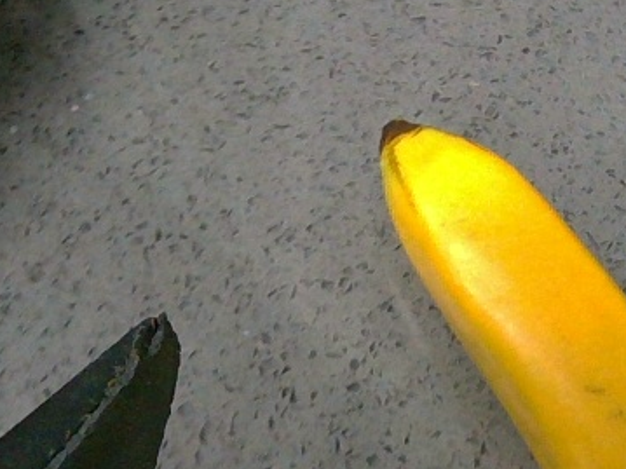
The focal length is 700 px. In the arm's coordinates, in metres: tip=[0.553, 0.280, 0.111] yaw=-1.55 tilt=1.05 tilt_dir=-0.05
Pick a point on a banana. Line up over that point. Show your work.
Banana: at (564, 351)
Spot straight below the gripper: (373, 423)
Gap right in the picture ≈ 0.034 m
Gap up in the picture ≈ 0.008 m
Picture right, in the arm's axes = (cos(yaw), sin(yaw)) = (cos(-1.55), sin(-1.55)) = (0.021, -1.000)
Picture up, in the arm's axes = (-sin(yaw), cos(yaw)) = (1.000, 0.021)
Move = gap right * picture right + gap up * picture up = 0.034 * (0.021, -1.000) + 0.008 * (1.000, 0.021) = (0.009, -0.034) m
Goal = tip + move = (0.553, 0.280) + (0.009, -0.034) = (0.562, 0.246) m
Distance to move = sqrt(0.009^2 + (-0.034)^2) = 0.035 m
Lined up already (within 0.02 m)? 0.035 >= 0.02, so no
